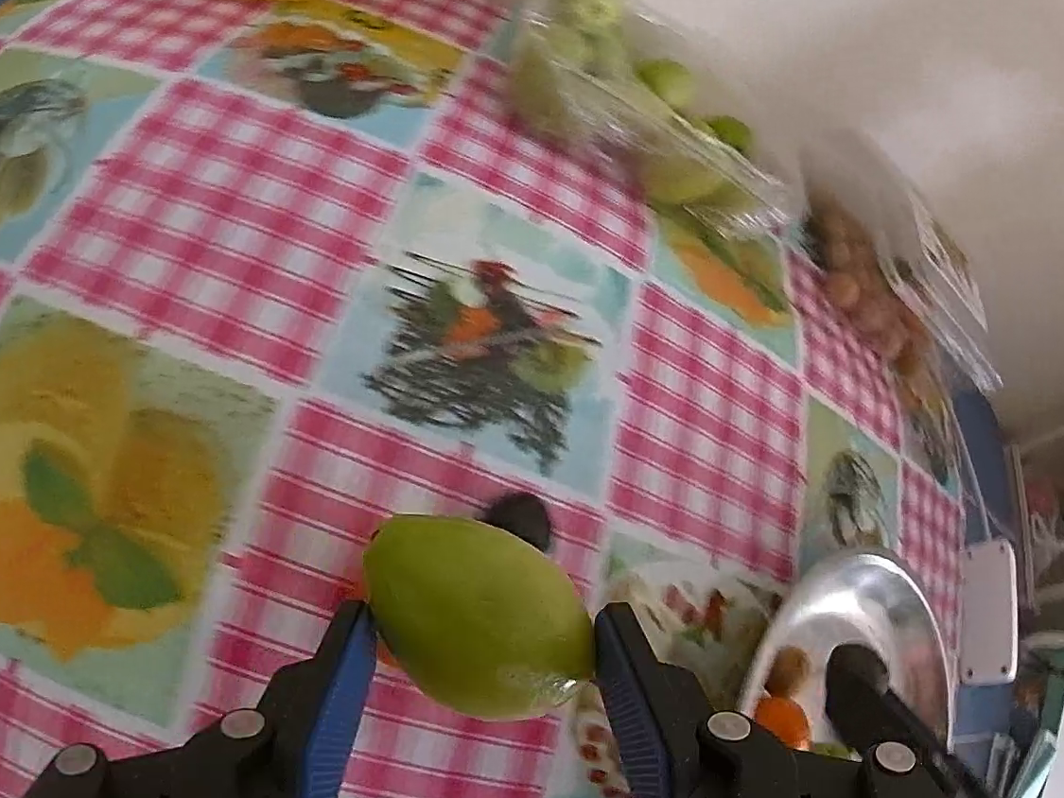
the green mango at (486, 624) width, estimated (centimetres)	3.5
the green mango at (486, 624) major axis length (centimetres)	5.0
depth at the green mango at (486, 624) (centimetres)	10.1
